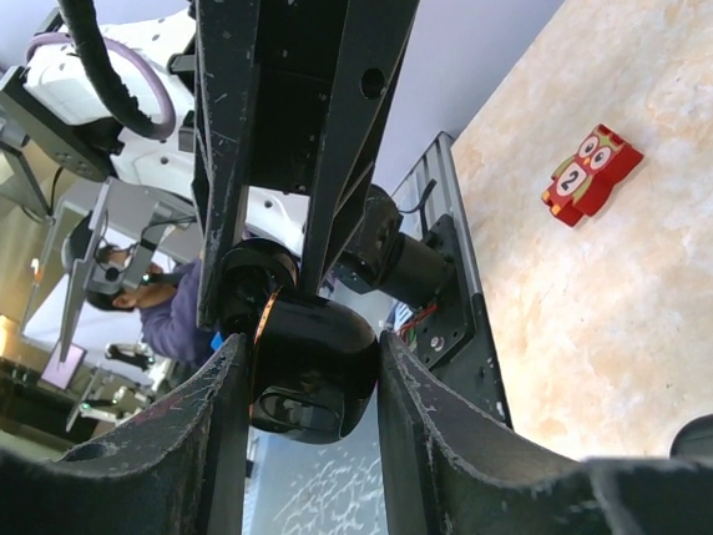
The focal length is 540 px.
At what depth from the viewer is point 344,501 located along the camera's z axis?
20.44 inches

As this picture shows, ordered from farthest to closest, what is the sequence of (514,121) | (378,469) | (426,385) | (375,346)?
(514,121) > (378,469) > (375,346) > (426,385)

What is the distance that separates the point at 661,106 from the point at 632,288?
146 millimetres

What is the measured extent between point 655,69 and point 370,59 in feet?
1.146

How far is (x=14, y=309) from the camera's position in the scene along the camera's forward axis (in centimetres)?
415.7

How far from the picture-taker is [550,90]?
1.812 feet

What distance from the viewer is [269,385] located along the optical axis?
12.6cm

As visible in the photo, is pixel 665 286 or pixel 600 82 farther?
pixel 600 82

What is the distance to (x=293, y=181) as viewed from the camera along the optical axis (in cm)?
20.5

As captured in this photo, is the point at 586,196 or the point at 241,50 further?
the point at 586,196

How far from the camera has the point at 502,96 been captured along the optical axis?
2.132 feet

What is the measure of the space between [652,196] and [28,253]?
182.84 inches

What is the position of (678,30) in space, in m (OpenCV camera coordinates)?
(0.241, -0.178, 0.412)

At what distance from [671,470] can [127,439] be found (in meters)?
0.068

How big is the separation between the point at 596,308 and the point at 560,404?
0.219ft

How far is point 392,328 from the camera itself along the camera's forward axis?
627 millimetres

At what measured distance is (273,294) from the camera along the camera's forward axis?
135 millimetres

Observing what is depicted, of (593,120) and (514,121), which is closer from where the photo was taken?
(593,120)

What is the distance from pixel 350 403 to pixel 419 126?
69.9 centimetres

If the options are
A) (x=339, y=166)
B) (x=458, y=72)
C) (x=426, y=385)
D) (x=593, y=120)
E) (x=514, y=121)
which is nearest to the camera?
(x=426, y=385)

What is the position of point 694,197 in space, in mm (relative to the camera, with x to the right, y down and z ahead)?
(200, -41, 326)

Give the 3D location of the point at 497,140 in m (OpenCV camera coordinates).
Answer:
(0.157, -0.142, 0.609)

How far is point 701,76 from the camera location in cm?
37.0
